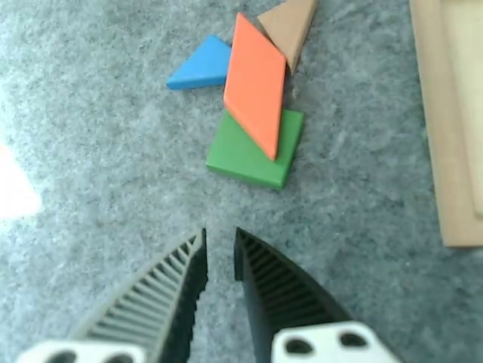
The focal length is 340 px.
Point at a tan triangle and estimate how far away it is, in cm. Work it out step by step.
Pixel: (290, 23)
Edges: (258, 20), (306, 36)
Size in pixels = sqrt((306 - 258)**2 + (36 - 20)**2) = 51 px
Real size ~ 2.3 cm
Depth = focal length * real size / size in pixels = 340 * 2.3 / 51 = 15.3 cm
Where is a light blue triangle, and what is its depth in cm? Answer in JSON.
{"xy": [200, 68], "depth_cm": 15.2}
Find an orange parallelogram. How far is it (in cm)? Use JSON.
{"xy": [255, 83], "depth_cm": 14.8}
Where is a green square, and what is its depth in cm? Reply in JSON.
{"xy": [245, 155], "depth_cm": 14.4}
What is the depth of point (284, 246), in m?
0.141
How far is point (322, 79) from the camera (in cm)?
14.5
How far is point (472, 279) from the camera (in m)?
0.125
